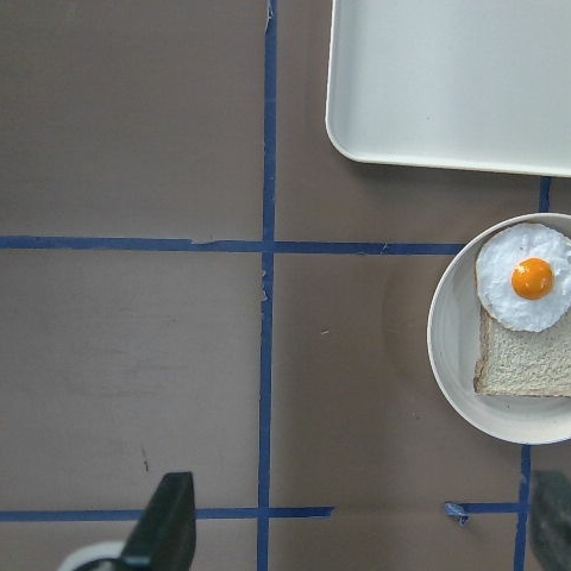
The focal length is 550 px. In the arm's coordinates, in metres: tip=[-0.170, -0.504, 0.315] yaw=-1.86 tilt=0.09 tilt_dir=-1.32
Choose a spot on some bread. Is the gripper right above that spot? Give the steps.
Bread: pixel (553, 362)
Where the gripper would land: (302, 330)
Offset right in the image ≈ 0.216 m
Offset up in the image ≈ -0.032 m
Image right, in the arm's axes = (cos(yaw), sin(yaw)) = (cos(-1.86), sin(-1.86)) = (-0.285, -0.958)
Image up, in the arm's axes = (-sin(yaw), cos(yaw)) = (0.958, -0.285)
Move = offset right * image right + offset up * image up = 0.216 * (-0.285, -0.958) + (-0.032) * (0.958, -0.285) = (-0.092, -0.198) m
New position = tip + move = (-0.170, -0.504) + (-0.092, -0.198) = (-0.262, -0.702) m
Length of the move = sqrt((-0.092)^2 + (-0.198)^2) = 0.218 m
Lined up (within 0.02 m)? 0.218 >= 0.02, so no
